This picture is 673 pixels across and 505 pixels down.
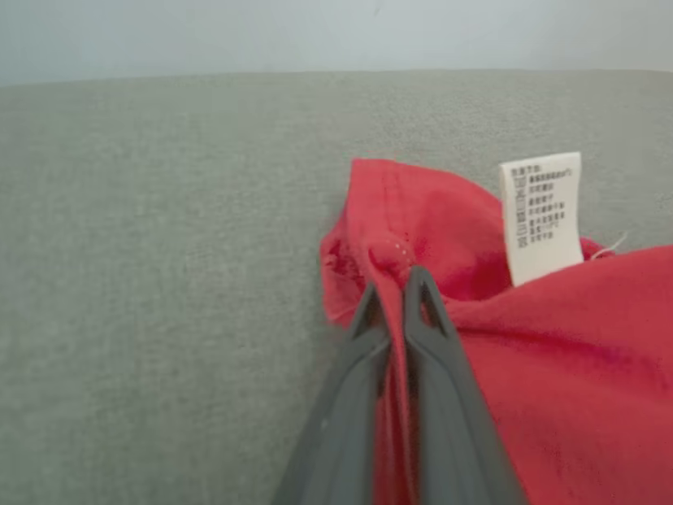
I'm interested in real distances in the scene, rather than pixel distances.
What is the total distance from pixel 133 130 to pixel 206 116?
3.5 cm

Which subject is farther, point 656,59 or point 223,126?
point 656,59

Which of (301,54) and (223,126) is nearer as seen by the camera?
(223,126)

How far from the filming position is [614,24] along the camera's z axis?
496 millimetres

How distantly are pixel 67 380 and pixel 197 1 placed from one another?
349mm

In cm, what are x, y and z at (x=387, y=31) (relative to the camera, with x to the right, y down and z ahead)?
(5.4, -24.2, 42.0)

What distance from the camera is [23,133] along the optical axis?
19.8 cm

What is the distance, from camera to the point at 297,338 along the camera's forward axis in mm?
133

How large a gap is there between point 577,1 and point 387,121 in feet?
1.421

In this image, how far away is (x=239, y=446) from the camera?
11.2 cm

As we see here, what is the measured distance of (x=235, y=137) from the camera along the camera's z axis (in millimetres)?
206

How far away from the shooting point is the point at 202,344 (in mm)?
130

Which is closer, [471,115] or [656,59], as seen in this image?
[471,115]

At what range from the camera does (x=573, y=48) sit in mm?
508

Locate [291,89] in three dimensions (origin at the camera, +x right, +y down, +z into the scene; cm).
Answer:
(-2.8, -10.3, 25.2)

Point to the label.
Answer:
(540, 215)

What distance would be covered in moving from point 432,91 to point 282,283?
0.195m

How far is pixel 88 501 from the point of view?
0.103 metres
